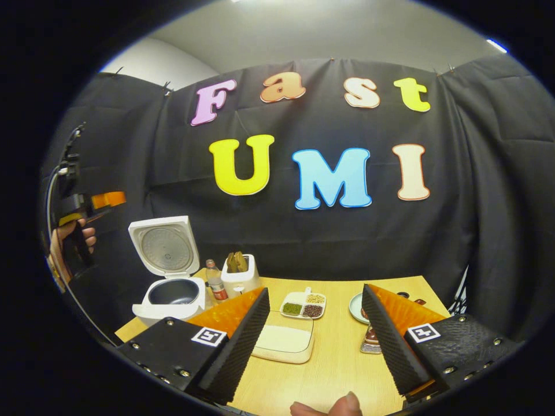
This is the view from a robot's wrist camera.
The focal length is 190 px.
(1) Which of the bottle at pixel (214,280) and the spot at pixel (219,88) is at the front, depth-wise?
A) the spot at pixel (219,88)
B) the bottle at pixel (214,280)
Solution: B
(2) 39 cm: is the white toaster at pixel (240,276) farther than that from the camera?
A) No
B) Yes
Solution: B
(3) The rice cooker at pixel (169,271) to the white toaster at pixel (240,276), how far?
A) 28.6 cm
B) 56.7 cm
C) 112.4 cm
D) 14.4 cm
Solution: A
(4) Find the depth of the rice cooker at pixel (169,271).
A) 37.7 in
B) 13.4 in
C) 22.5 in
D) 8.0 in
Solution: C
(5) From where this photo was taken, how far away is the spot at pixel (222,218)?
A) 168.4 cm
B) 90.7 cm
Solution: B
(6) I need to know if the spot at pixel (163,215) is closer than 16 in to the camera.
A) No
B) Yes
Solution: A
